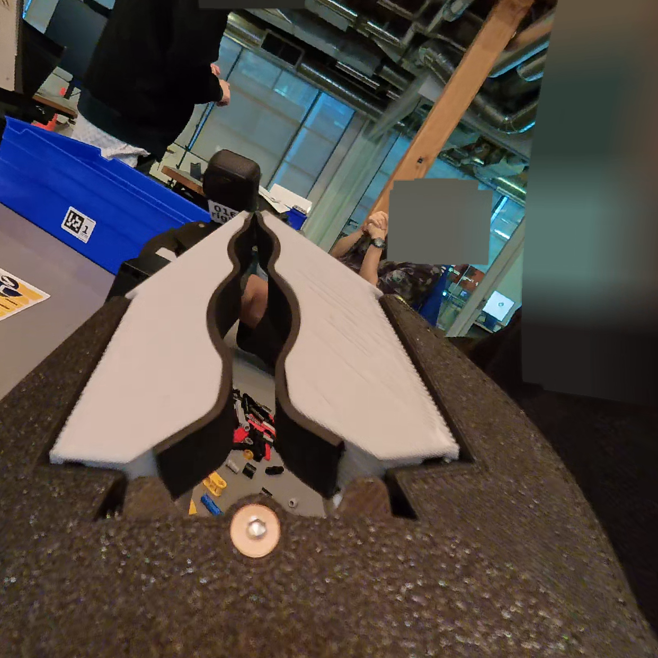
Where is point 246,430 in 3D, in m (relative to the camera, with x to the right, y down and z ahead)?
(-0.074, 0.078, 0.366)

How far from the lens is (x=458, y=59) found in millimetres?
3785

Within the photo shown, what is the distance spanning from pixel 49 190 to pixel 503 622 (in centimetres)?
57.1

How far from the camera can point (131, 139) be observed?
4.185 feet

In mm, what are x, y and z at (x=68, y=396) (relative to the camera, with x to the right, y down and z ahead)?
(-45, 11, 69)

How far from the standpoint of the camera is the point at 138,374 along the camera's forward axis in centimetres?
7.5

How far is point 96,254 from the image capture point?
47.2 cm

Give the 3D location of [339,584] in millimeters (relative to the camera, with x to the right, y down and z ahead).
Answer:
(0, 27, 54)

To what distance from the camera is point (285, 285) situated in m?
0.100

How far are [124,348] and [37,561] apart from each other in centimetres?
3.8

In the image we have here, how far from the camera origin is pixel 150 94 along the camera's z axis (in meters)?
1.179

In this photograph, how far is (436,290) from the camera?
2.489 m

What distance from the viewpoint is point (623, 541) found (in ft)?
0.970

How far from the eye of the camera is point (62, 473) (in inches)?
2.38
